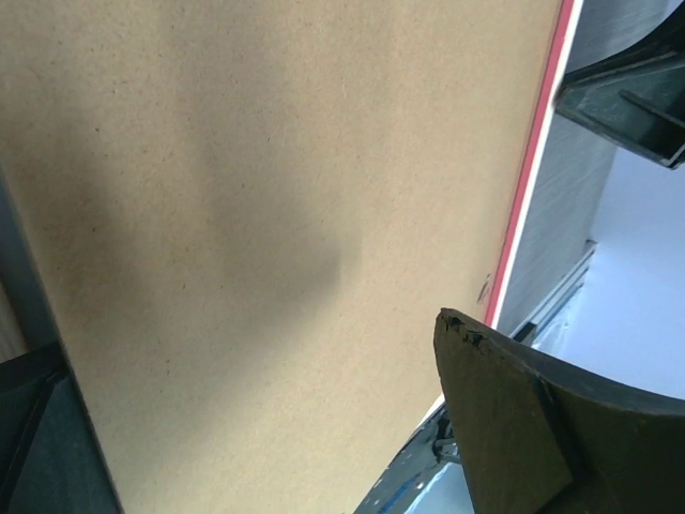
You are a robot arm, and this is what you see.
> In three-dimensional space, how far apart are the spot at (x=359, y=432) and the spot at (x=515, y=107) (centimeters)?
Straight line: 20.2 centimeters.
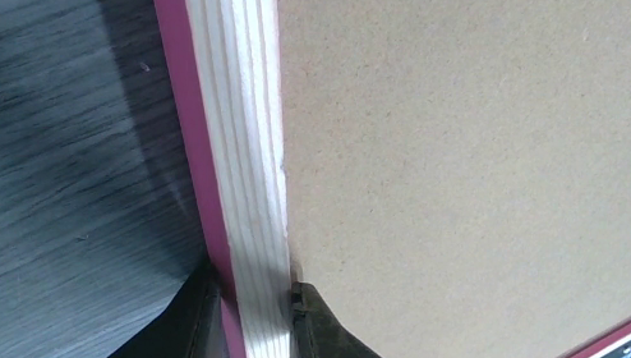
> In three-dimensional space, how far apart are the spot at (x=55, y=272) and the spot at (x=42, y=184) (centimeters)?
Straight line: 2.5 centimeters.
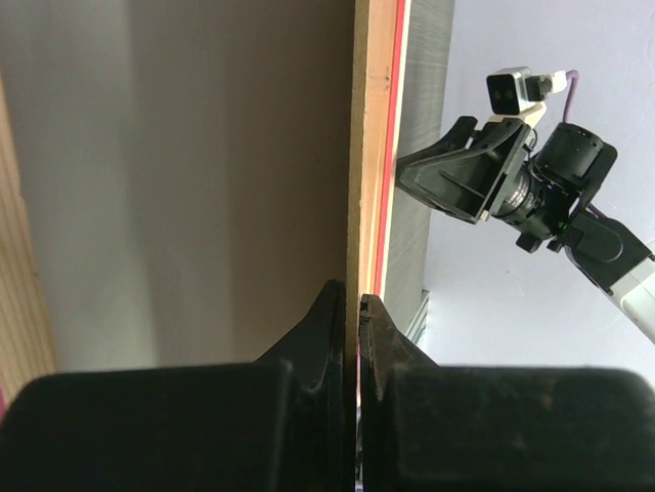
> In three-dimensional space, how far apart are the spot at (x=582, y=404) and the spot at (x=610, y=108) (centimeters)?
Straight line: 70.3 centimeters.
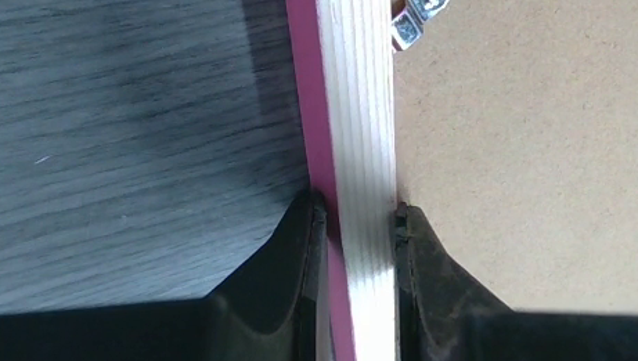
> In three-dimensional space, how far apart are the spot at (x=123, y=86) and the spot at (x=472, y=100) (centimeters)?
Straight line: 8.2 centimeters.
